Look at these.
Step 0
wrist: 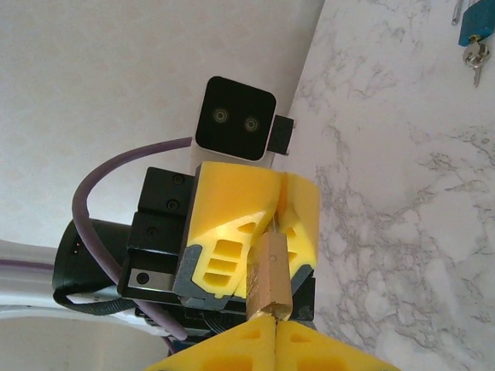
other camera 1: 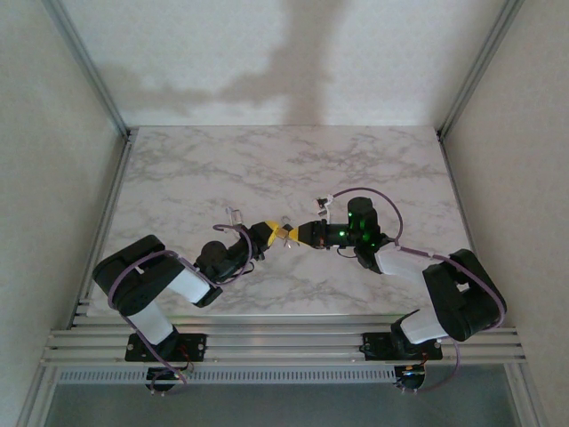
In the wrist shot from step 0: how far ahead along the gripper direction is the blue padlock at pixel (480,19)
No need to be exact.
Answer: 8 inches
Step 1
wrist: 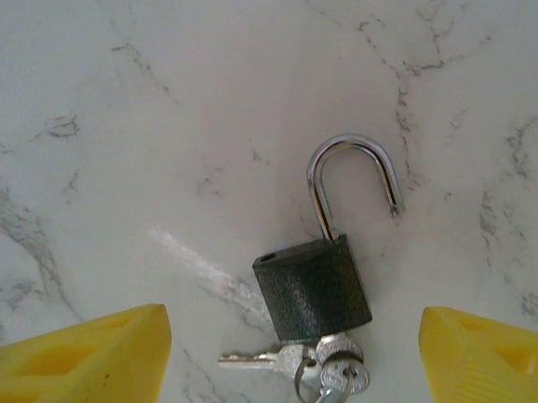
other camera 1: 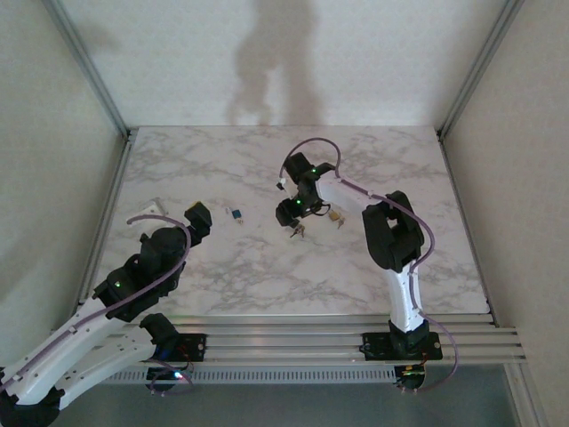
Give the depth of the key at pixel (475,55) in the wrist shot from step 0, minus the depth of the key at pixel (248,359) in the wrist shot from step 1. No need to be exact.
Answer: 4 inches
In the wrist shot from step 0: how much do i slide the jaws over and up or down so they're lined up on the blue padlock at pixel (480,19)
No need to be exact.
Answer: right: 6 inches / up: 4 inches
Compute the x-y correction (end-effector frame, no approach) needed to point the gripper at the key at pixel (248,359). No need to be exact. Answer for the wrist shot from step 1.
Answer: left: 1 inch / down: 2 inches
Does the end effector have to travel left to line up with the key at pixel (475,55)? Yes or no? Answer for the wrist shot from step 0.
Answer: no
